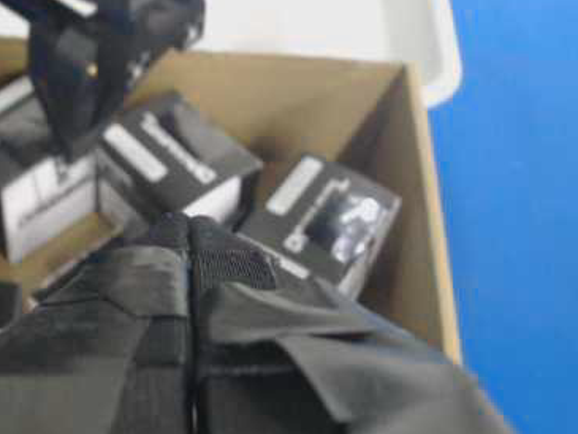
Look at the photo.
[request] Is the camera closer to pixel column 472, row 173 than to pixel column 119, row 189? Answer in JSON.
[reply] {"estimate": false}
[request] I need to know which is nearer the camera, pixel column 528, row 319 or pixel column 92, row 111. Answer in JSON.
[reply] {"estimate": "pixel column 92, row 111"}
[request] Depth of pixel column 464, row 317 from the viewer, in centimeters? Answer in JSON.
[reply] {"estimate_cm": 45.1}
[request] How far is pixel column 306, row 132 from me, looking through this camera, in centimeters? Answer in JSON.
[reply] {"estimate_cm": 47.9}
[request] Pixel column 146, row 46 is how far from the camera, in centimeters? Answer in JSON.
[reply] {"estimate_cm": 34.5}
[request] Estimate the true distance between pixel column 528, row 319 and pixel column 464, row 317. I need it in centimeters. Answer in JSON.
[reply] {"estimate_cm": 2.9}
